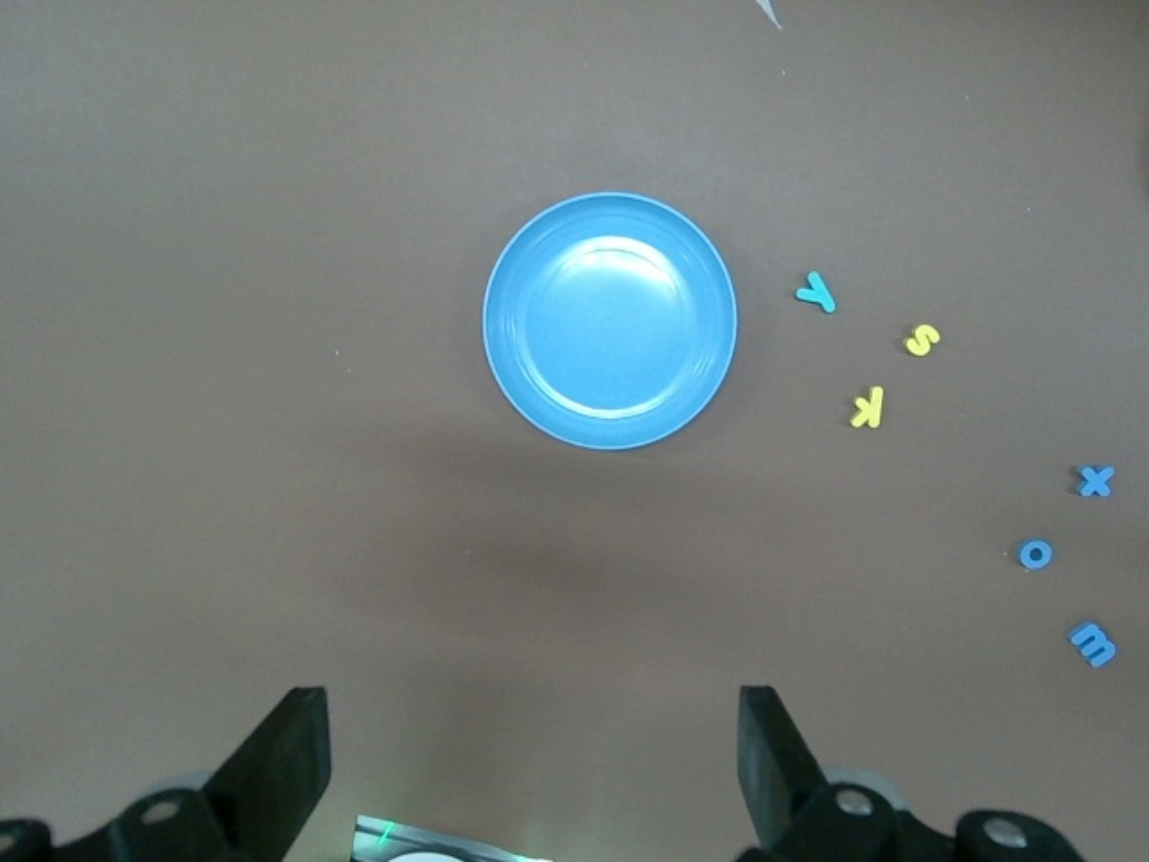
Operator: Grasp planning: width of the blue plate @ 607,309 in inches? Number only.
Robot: 7.7
